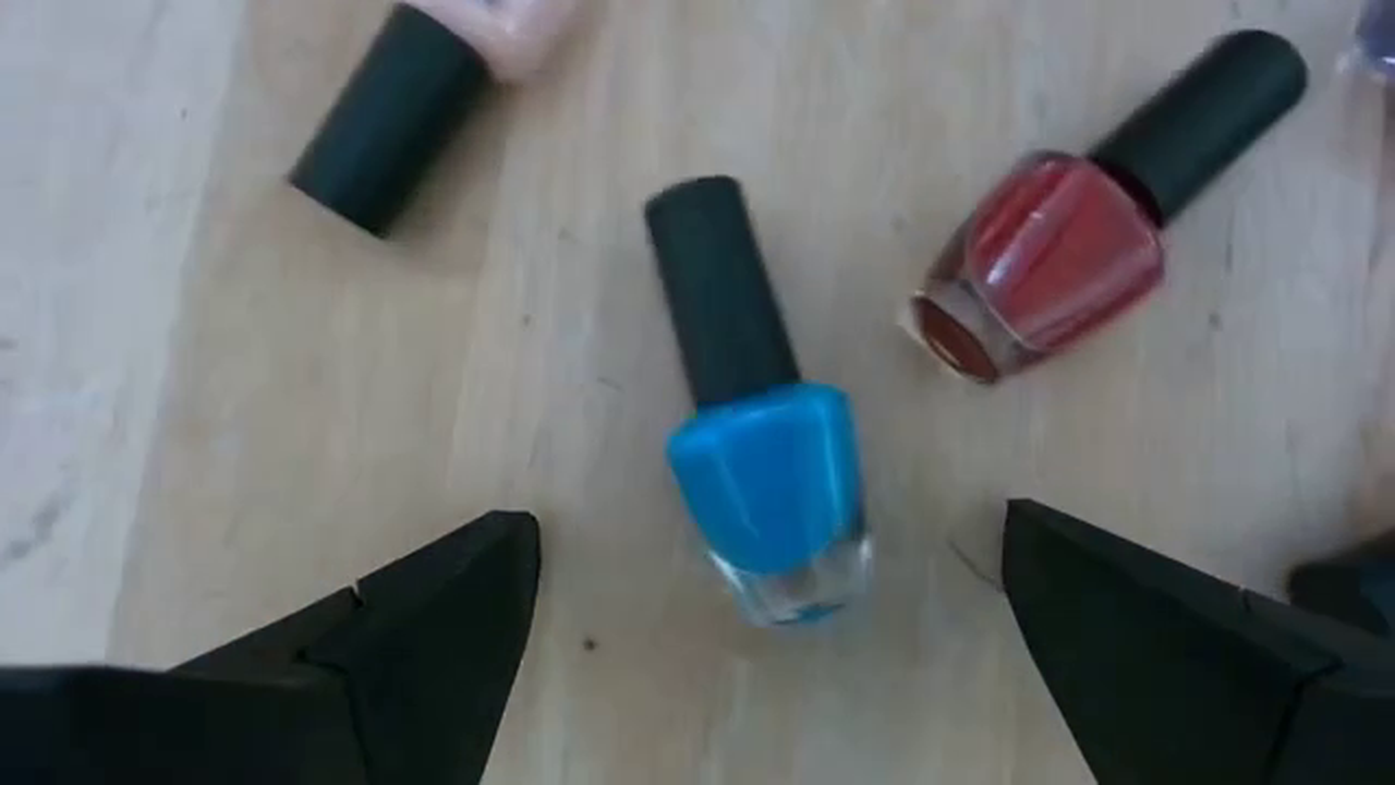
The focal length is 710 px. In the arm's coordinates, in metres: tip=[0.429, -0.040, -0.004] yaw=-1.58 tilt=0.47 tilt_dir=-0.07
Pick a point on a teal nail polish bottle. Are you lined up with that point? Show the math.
Teal nail polish bottle: at (761, 472)
Spot straight below the gripper: (768, 522)
Offset right in the picture ≈ -0.003 m
Offset up in the picture ≈ 0.007 m
Picture right, in the arm's axes = (cos(yaw), sin(yaw)) = (cos(-1.58), sin(-1.58)) = (-0.009, -1.000)
Picture up, in the arm's axes = (-sin(yaw), cos(yaw)) = (1.000, -0.009)
Move = offset right × picture right + offset up × picture up = -0.003 × (-0.009, -1.000) + 0.007 × (1.000, -0.009) = (0.007, 0.003) m
New position = tip + move = (0.429, -0.040) + (0.007, 0.003) = (0.436, -0.037) m
Length of the move = √(0.007² + 0.003²) = 0.008 m
Lined up (within 0.02 m)? 0.008 < 0.02, so yes
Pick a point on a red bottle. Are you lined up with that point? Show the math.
Red bottle: at (1047, 249)
Spot straight below the gripper: (768, 522)
Offset right in the picture ≈ 0.037 m
Offset up in the picture ≈ 0.037 m
Picture right, in the arm's axes = (cos(yaw), sin(yaw)) = (cos(-1.58), sin(-1.58)) = (-0.009, -1.000)
Picture up, in the arm's axes = (-sin(yaw), cos(yaw)) = (1.000, -0.009)
Move = offset right × picture right + offset up × picture up = 0.037 × (-0.009, -1.000) + 0.037 × (1.000, -0.009) = (0.037, -0.037) m
New position = tip + move = (0.429, -0.040) + (0.037, -0.037) = (0.466, -0.077) m
Length of the move = √(0.037² + (-0.037)²) = 0.052 m
Lined up (within 0.02 m)? 0.052 ≥ 0.02, so no
